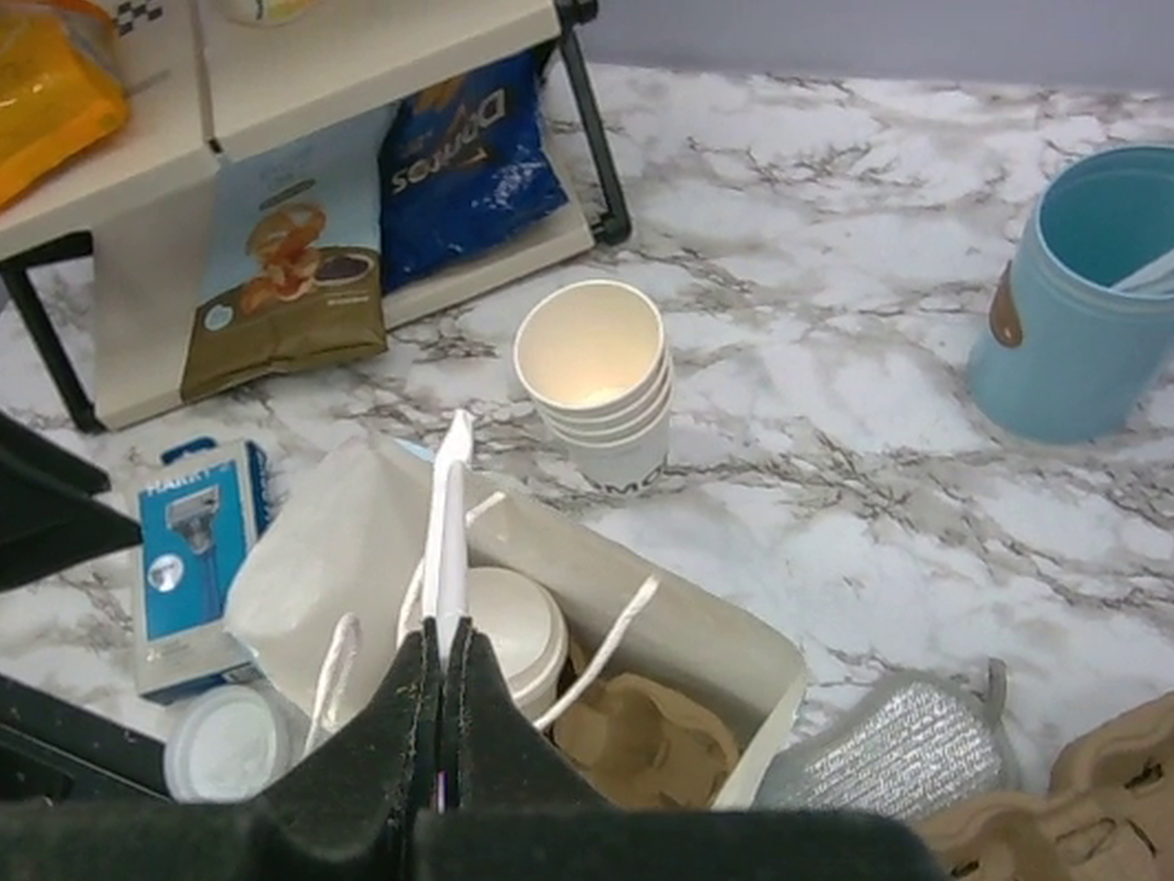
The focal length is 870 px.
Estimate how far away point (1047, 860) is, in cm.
43.4
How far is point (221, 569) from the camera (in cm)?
66.8
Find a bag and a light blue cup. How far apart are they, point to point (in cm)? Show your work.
Bag: at (9, 73), depth ≈ 53.0 cm
Light blue cup: at (1071, 349), depth ≈ 49.2 cm
Gap across the image ≈ 65.7 cm
Depth gap = 53.0 - 49.2 = 3.8 cm
Total distance = √(gap across the image² + depth gap²) = √(65.7² + 3.8²) = 65.8 cm
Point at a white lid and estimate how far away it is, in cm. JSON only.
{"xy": [230, 743], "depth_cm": 62.7}
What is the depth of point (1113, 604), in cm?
52.9
